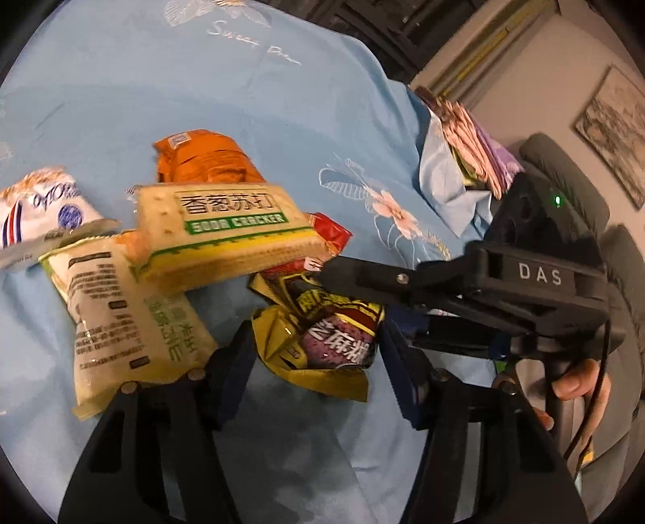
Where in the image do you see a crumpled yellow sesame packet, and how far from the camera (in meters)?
(322, 343), 0.109 meters

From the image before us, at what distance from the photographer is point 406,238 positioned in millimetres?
312

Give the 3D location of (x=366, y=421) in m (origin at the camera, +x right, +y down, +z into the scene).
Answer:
(0.025, 0.090, 0.119)

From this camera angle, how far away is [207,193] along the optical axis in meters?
0.122

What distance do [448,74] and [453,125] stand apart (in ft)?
2.365

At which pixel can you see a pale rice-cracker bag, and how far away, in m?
[120,315], 0.070 m

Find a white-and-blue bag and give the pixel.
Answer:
[44, 205]

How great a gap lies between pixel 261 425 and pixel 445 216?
60.3 cm

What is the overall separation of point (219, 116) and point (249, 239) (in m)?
0.238

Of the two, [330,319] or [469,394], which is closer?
[469,394]

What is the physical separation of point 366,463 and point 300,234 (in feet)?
0.458

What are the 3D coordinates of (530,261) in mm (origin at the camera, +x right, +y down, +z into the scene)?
(72, -1, 63)

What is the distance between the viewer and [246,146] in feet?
0.791

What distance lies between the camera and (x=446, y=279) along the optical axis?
84 millimetres

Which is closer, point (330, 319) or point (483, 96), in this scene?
point (330, 319)

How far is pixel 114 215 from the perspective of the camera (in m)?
0.108

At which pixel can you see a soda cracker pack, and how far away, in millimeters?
[225,230], 115 millimeters

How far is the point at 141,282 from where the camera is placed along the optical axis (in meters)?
0.085

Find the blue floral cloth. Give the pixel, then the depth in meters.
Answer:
[242,80], 0.284 meters

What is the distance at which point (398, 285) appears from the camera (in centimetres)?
10.3

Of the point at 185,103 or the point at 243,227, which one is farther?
the point at 185,103

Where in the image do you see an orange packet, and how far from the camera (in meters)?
[205, 161], 0.139 meters

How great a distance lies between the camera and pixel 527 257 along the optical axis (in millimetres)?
65
